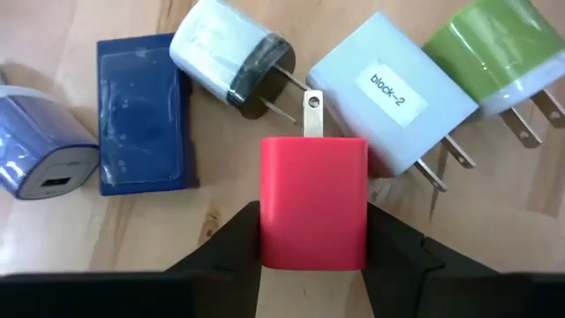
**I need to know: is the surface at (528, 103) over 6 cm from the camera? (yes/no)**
yes

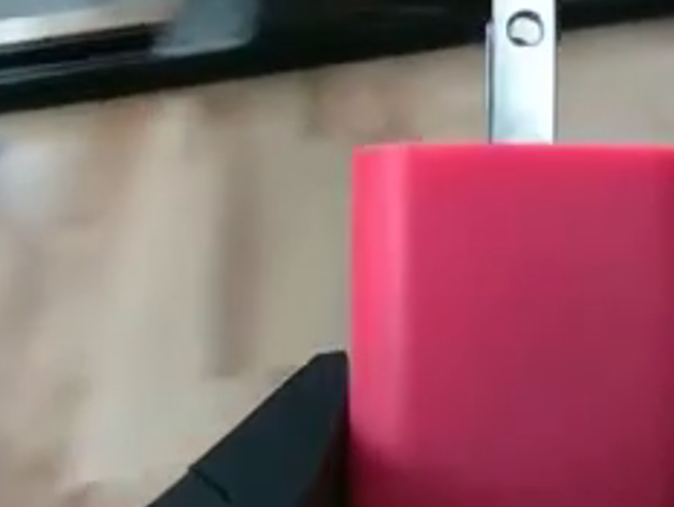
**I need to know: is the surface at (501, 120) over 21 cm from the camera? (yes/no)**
no

